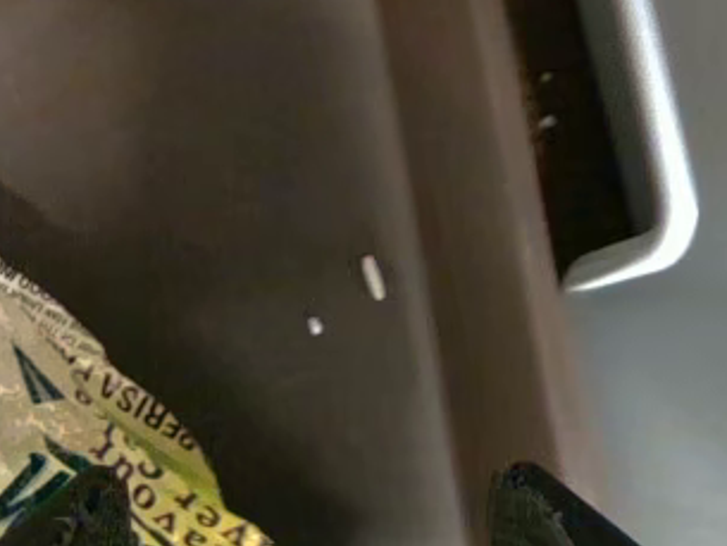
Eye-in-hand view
What is the distance between the camera and the surface at <251, 180> in m? Reply in plain English.
Answer:
Roughly 0.120 metres from the viewpoint.
Please compute the straight-line distance between the surface at <690, 122> and the surface at <251, 180>. [m] Reply in plain English.
Answer:
Straight line: 0.062 metres.
What distance is the surface at <701, 122> from the camera at in m? Reply in plain English.
Answer:
0.099 metres from the camera.
Estimate the distance between the camera and the surface at <144, 401>. [m] Reply in plain English.
Answer:
The depth is 0.099 metres.
Is the camera closer to the surface at <423, 249> than to the surface at <690, 122>?
Answer:
no
I want to know how far the surface at <256, 218> is from the camera. [m] Reply in plain English.
Answer:
Roughly 0.120 metres from the viewpoint.
